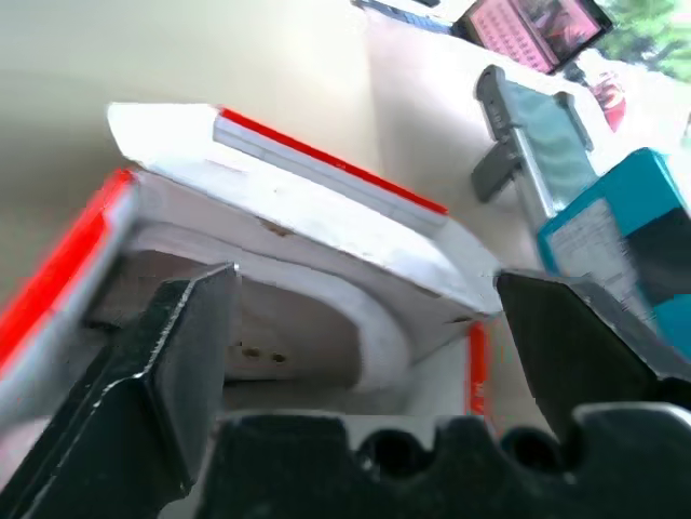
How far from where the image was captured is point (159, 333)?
0.065 m

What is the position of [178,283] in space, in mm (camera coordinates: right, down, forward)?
(-30, 5, 79)

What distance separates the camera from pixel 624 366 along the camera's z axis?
62mm

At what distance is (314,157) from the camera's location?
0.243m

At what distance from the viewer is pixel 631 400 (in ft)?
0.198

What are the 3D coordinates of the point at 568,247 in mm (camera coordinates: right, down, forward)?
(150, -8, 279)

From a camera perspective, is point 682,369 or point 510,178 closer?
point 682,369

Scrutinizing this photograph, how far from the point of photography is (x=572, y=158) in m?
0.394

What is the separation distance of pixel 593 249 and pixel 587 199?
3.3 centimetres

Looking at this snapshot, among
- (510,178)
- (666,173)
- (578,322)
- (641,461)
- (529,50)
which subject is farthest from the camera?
(529,50)

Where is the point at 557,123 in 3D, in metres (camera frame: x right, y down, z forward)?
(0.218, -0.135, 0.423)

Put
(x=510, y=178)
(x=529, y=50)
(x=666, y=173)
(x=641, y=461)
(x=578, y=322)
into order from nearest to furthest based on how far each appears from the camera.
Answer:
(x=641, y=461), (x=578, y=322), (x=666, y=173), (x=510, y=178), (x=529, y=50)

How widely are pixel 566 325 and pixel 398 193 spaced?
0.621 ft

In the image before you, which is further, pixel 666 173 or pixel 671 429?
pixel 666 173

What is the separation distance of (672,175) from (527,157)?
144mm

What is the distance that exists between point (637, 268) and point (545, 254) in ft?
0.225

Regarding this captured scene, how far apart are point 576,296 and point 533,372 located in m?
0.022

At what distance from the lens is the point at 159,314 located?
6.9 centimetres

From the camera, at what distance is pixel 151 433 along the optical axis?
0.062 metres

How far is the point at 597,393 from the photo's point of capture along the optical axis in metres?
0.067

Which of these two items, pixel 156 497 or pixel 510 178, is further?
pixel 510 178

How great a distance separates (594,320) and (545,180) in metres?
0.325

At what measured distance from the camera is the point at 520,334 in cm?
9.2
